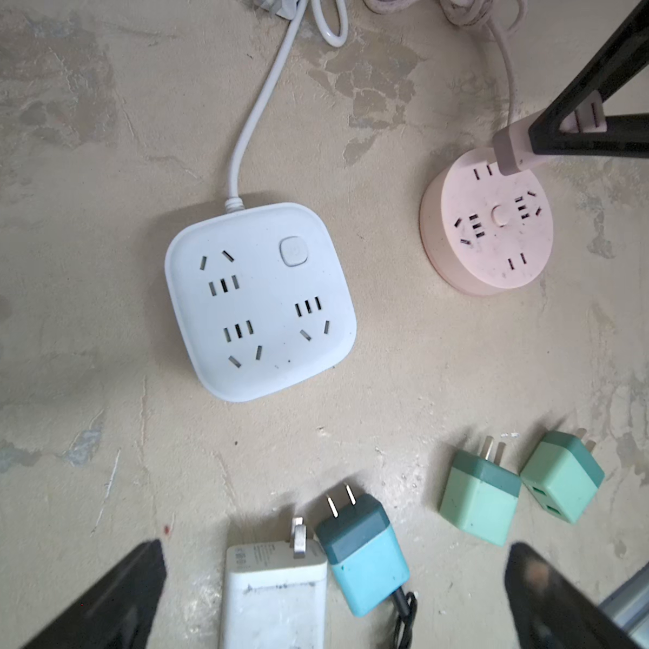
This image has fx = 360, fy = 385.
For the slowest grab of the plug at (513, 149), should the gripper parked at the right or left edge of the picture be used?
=> left
If a spotlight crossed the photo starting at the right edge, would it light the pink strip at (489, 236) before or after lighting the centre?
=> before
Between saying the plug at (513, 149) is on the photo's right and saying it is on the photo's left, which is the mistake, the second or the first?
=> the second
